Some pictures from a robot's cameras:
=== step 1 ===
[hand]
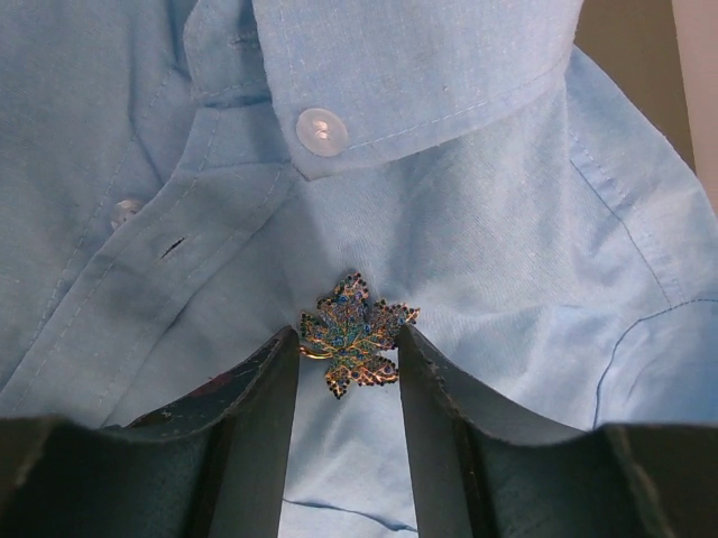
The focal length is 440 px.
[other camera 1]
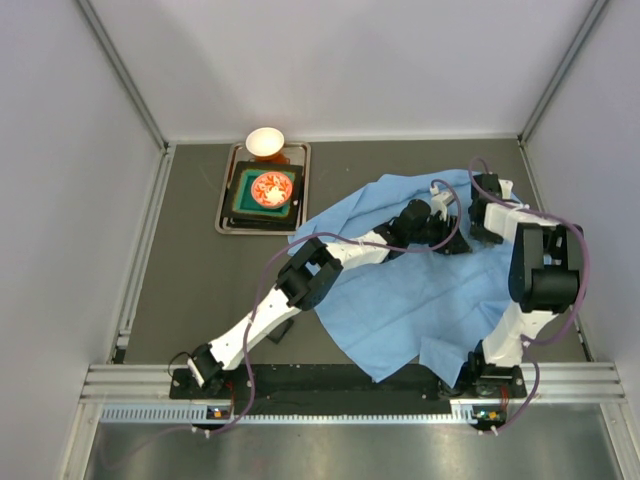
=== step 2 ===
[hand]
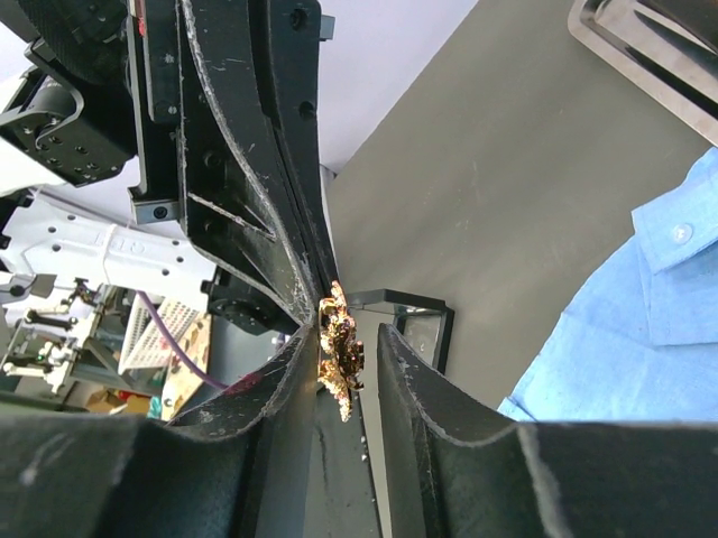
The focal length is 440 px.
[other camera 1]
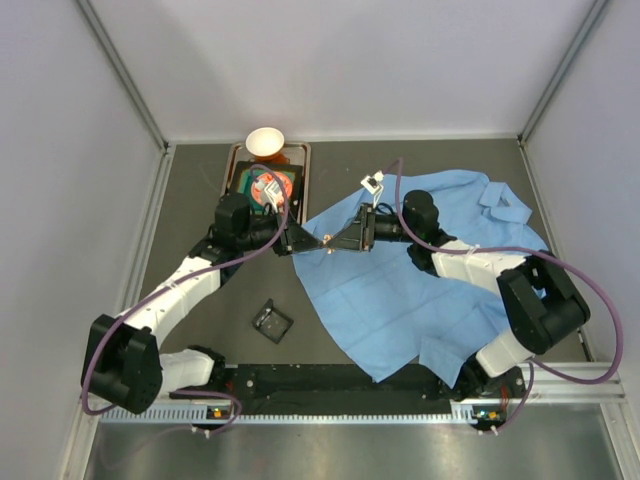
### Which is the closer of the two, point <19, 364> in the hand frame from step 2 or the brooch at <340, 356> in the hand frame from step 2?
the brooch at <340, 356> in the hand frame from step 2

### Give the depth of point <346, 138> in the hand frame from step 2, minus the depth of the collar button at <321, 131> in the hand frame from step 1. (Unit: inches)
24.6 inches

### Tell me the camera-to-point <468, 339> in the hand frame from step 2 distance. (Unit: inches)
14.3 inches

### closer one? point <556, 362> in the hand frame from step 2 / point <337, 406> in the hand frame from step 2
point <556, 362> in the hand frame from step 2

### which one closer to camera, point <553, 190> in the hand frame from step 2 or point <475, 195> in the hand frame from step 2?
point <553, 190> in the hand frame from step 2

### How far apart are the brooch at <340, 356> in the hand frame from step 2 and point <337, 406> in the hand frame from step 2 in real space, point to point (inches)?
13.7 inches

